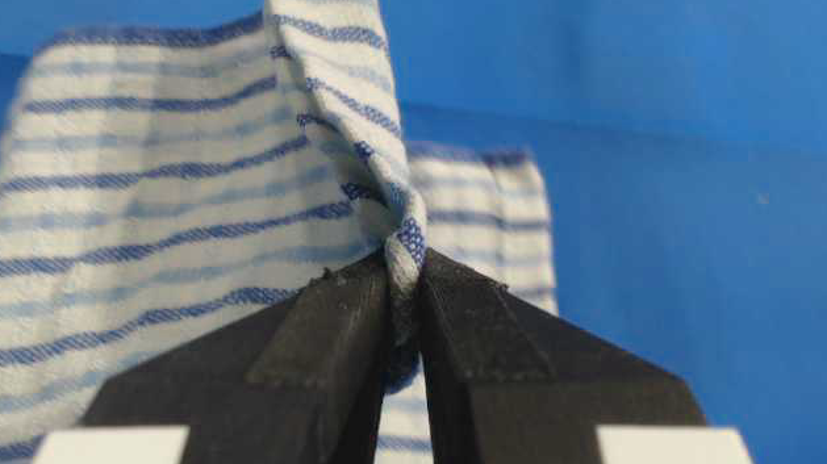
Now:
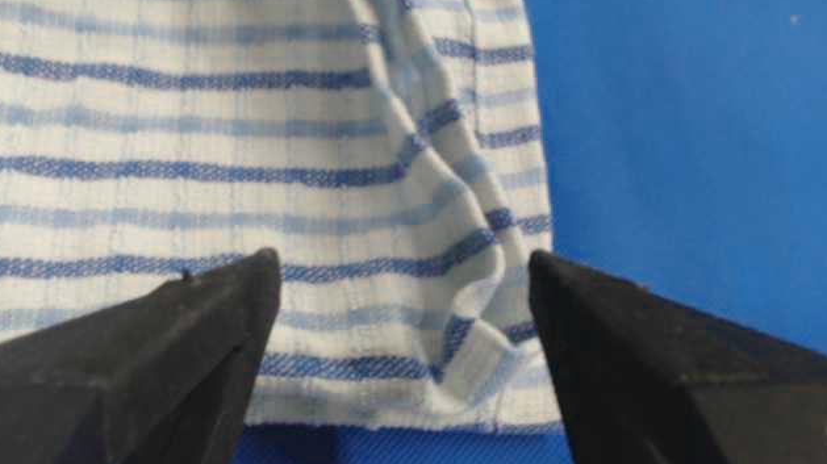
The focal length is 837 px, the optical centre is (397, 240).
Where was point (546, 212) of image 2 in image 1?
hidden
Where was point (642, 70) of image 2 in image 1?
[635, 240]
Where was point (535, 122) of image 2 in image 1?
[549, 283]
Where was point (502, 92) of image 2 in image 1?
[524, 258]
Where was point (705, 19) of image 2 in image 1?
[687, 199]
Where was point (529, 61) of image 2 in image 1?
[546, 232]
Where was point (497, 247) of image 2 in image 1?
hidden
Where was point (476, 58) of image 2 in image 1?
[504, 228]
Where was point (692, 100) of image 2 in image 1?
[675, 267]
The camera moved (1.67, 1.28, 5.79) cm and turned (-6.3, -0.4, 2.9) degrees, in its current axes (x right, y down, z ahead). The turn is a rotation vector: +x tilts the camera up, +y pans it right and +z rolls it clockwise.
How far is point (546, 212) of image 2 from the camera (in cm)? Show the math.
In image 1: hidden, so can't triangulate
Depth by eye ≈ 22.1 cm
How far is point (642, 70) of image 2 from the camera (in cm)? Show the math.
In image 1: (635, 240)
Lens distortion: small
Corrected for the turn = (635, 240) rotated by (6.3, 0.4, -2.9) degrees = (640, 135)
Parallax in y = 135 − 70 = 65 px
Pixels from centre = 135 − 240 = -105 px
Depth = (focal length × move down − pixels from centre × move ahead) ÷ parallax = (837 × 1.28 − (-105) × 5.79) ÷ 65 = (1071.36 − (-607.95)) ÷ 65 = 1679.31 ÷ 65 = 25.8 cm
